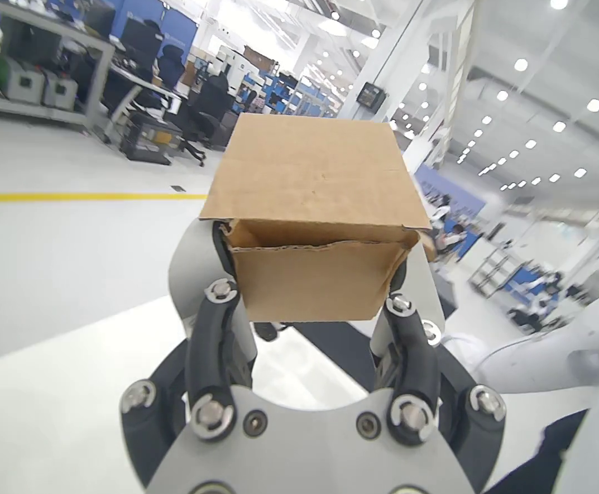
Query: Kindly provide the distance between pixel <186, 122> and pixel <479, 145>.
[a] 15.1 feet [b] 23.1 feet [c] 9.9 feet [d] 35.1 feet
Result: b
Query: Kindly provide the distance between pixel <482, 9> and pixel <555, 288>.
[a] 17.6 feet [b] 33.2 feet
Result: a
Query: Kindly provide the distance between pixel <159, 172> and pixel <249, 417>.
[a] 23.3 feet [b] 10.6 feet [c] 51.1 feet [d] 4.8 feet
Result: b
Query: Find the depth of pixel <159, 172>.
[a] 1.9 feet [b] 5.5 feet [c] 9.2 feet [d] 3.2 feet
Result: c
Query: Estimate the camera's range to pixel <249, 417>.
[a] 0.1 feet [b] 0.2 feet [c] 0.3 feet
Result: b
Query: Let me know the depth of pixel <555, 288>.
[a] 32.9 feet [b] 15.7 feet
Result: b
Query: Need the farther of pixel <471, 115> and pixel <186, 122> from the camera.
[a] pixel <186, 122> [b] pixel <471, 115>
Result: b
